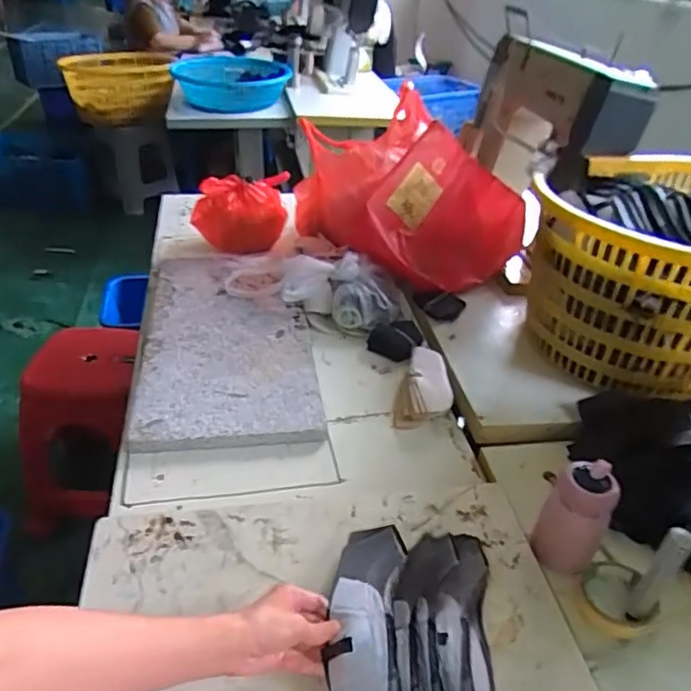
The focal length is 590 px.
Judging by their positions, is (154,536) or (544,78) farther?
(544,78)

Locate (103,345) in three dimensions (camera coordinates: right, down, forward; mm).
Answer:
(-627, 0, 1512)

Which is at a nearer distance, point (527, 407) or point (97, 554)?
point (97, 554)

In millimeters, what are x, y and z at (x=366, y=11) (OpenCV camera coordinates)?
(81, -1298, 2285)

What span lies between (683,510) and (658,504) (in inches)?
1.13

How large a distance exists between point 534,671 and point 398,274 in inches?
30.24

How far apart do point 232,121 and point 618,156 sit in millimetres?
1769

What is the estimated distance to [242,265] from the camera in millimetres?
1290

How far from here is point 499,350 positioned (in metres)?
1.087

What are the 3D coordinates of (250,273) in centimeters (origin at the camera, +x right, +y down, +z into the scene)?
(-20.2, -15.3, 124.8)

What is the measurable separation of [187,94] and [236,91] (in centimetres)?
25.1

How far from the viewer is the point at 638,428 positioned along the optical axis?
828 mm

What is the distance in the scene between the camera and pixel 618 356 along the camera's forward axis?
0.928 m

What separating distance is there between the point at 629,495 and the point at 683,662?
208mm

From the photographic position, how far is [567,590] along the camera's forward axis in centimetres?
72.2

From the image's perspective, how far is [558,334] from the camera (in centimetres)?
98.7

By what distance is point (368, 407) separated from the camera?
0.984 m

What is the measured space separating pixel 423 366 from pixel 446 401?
8.2 centimetres

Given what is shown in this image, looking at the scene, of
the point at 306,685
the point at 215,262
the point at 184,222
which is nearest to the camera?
the point at 306,685

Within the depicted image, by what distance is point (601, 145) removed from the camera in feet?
3.628

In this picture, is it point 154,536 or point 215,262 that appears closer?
point 154,536

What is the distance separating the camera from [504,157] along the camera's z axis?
141.6 centimetres

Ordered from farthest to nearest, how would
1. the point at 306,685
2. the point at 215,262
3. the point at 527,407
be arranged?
the point at 215,262 > the point at 527,407 > the point at 306,685
